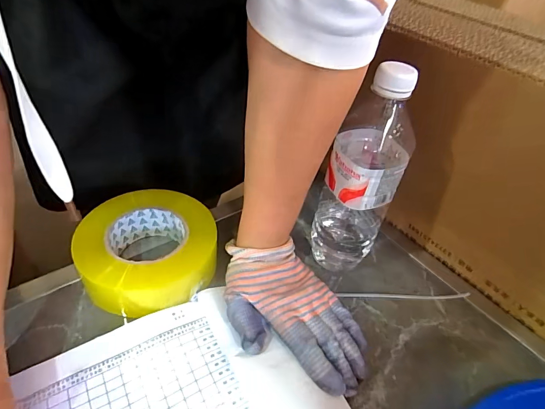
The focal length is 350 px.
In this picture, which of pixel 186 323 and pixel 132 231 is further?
pixel 132 231

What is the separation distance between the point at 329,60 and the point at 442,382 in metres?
0.31

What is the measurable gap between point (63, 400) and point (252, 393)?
14.8 cm

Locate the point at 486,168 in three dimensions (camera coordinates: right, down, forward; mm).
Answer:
(208, -35, 341)

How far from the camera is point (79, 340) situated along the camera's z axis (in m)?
0.32

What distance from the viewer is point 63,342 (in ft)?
1.04

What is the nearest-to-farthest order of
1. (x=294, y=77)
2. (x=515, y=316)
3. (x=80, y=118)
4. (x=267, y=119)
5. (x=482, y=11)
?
1. (x=294, y=77)
2. (x=267, y=119)
3. (x=515, y=316)
4. (x=80, y=118)
5. (x=482, y=11)

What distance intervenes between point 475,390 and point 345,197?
213 millimetres

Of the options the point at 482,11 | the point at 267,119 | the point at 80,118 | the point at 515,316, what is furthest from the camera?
the point at 482,11

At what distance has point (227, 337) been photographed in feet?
1.05

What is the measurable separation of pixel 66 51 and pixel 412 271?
50.9 cm

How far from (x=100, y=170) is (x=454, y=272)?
50.9 cm

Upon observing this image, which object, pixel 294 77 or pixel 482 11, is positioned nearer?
pixel 294 77

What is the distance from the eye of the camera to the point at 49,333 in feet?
1.05

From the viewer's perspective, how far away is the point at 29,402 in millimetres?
272

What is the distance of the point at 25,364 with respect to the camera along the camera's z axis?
297mm

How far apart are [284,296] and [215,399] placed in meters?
0.10

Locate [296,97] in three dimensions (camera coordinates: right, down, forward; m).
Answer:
(0.017, -0.074, 0.243)

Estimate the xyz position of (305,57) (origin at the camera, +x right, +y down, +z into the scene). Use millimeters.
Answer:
(21, -94, 224)

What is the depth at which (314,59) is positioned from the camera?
0.22m

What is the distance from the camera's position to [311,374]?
29.1cm

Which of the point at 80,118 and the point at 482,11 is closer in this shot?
the point at 80,118

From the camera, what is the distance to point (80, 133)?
0.49 meters
